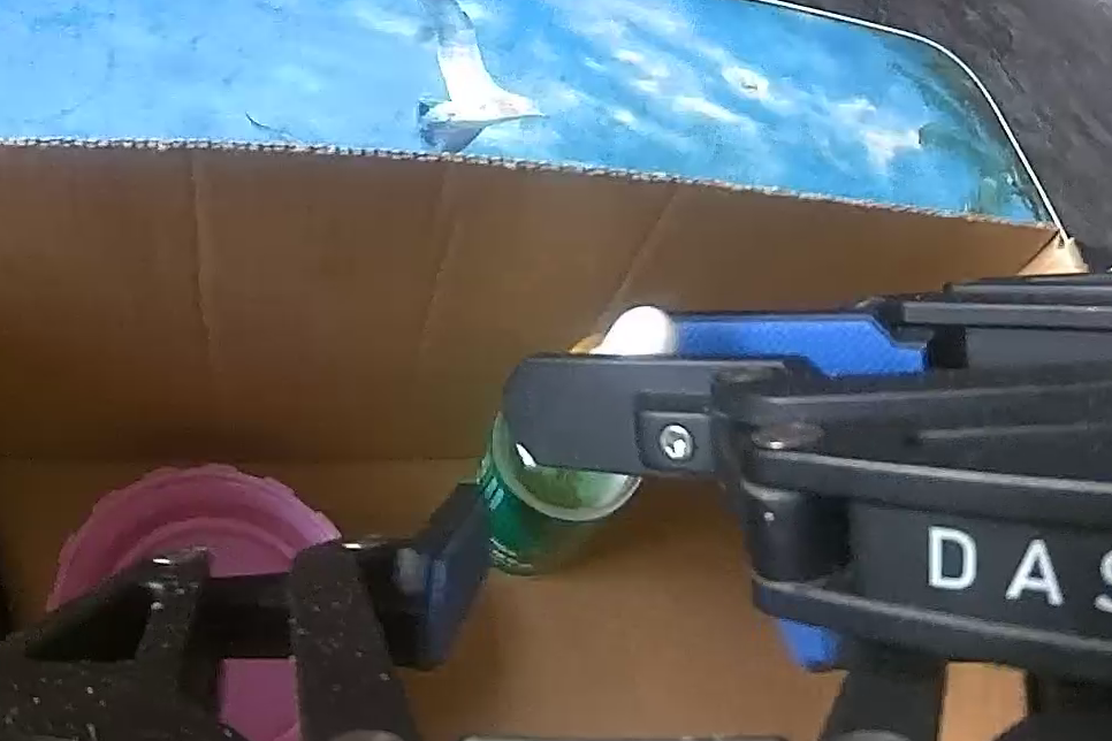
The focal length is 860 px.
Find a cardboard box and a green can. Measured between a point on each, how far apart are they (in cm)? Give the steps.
Cardboard box: pixel (15, 330), depth ≈ 13.9 cm
Green can: pixel (540, 512), depth ≈ 18.0 cm
Gap across the image ≈ 10.9 cm
Depth gap = 18.0 - 13.9 = 4.1 cm
Straight-line distance = √(gap across the image² + depth gap²) = √(10.9² + 4.1²) = 11.6 cm
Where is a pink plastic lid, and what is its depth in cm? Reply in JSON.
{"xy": [252, 522], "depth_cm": 18.1}
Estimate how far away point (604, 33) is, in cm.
35.5
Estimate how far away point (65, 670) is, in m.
0.06
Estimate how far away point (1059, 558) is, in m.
0.06
